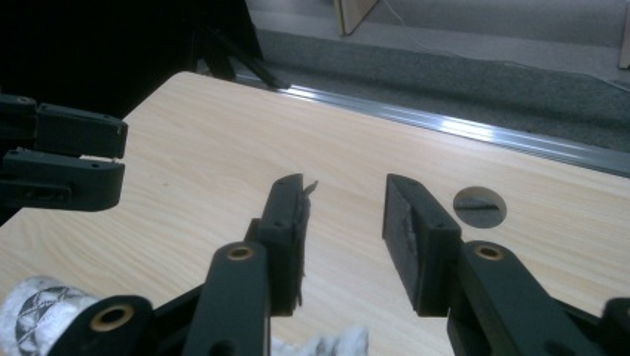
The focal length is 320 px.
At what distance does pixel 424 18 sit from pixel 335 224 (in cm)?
156.6

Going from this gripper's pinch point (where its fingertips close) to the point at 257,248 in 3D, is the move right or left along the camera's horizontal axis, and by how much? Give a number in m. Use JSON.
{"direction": "left", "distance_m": 0.021}

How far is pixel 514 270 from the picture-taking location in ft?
0.205

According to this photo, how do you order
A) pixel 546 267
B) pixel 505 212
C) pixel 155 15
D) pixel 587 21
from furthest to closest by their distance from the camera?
pixel 587 21 → pixel 155 15 → pixel 505 212 → pixel 546 267

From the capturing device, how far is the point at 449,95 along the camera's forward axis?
1253 millimetres

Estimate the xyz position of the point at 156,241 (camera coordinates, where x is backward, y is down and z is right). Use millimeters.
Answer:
(-376, 74, -184)

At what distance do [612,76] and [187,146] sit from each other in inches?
57.38

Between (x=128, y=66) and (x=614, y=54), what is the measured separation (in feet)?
5.857

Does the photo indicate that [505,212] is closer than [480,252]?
No

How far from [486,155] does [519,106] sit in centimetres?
99.9

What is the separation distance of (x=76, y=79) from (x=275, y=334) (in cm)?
107.8

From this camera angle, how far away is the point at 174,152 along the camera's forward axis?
1.511ft

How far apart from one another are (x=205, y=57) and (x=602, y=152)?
153.7 cm

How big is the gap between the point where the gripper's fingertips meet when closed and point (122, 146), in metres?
0.144

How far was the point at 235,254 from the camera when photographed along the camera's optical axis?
0.071 metres

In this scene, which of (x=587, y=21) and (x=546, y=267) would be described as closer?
(x=546, y=267)

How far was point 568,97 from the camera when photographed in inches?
44.72

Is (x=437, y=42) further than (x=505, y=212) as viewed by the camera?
Yes

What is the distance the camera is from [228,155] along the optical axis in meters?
0.437

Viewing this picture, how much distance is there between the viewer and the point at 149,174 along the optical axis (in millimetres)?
445

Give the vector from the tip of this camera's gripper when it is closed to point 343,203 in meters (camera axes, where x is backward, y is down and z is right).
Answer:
(-0.243, 0.022, 0.024)

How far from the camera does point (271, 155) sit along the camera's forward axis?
0.422 meters

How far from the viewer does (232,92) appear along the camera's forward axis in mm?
519

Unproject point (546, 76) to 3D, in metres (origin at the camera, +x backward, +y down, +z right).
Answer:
(-1.209, -0.384, 0.874)

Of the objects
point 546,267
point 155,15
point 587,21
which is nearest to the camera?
point 546,267

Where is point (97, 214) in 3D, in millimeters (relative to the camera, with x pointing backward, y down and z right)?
(-420, 48, -284)

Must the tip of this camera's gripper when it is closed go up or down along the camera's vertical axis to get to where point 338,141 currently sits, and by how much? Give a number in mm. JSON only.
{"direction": "up", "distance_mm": 53}
